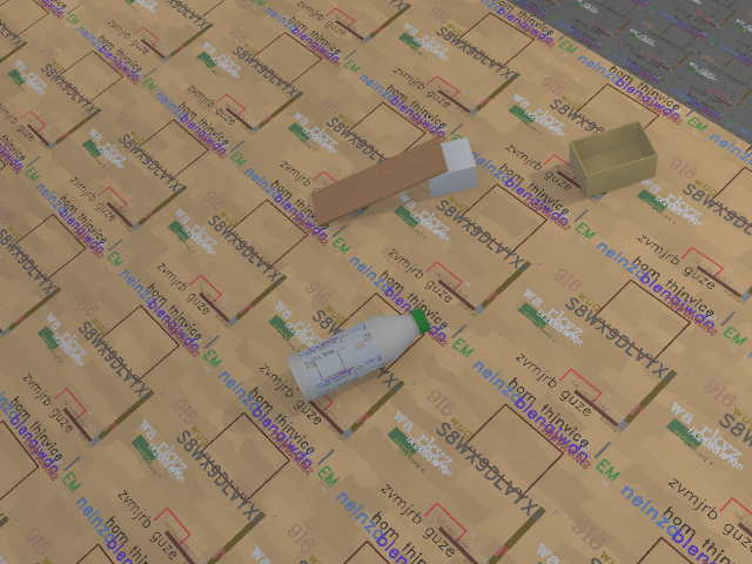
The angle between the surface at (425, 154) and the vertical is 74 degrees.
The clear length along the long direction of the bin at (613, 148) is 8.7 centimeters.
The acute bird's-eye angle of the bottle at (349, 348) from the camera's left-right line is 24 degrees.
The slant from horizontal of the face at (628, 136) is 90 degrees.
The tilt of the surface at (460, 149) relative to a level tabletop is 0 degrees.
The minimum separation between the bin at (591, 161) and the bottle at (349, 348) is 26.1 centimeters.
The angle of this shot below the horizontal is 58 degrees.
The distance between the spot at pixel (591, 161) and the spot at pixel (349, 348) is 40.7 centimeters.
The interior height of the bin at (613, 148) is 4.3 centimeters.
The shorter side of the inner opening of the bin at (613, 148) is 5.5 centimeters.
